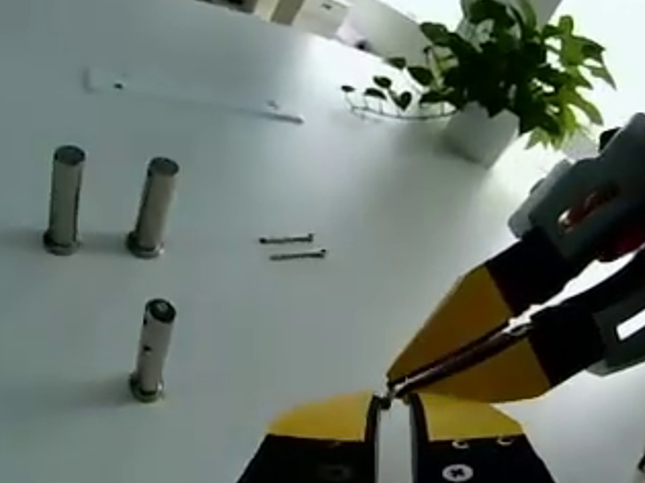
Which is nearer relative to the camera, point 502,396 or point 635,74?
point 502,396

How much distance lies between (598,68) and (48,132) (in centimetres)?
86.2

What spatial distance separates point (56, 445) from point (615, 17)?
9.492 feet

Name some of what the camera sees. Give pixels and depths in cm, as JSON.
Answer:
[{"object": "metal pins", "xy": [150, 346], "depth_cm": 17.4}]

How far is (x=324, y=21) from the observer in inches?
125.41

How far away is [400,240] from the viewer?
1.426 feet

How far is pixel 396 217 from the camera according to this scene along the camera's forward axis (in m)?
0.474

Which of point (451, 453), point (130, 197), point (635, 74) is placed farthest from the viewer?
point (635, 74)

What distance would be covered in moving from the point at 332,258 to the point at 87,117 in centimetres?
26.2

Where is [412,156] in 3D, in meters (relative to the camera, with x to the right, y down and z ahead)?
(0.142, -0.134, 0.668)

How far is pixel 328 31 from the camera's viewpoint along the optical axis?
128.08 inches

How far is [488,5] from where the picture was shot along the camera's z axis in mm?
702

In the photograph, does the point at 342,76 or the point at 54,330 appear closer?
the point at 54,330

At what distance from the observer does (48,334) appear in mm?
192

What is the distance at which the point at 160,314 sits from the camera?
0.546ft

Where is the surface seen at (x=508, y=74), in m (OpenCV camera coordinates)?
(0.337, -0.305, 0.699)

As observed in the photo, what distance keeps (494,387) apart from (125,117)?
15.55 inches

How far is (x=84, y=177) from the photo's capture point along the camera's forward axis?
0.969ft
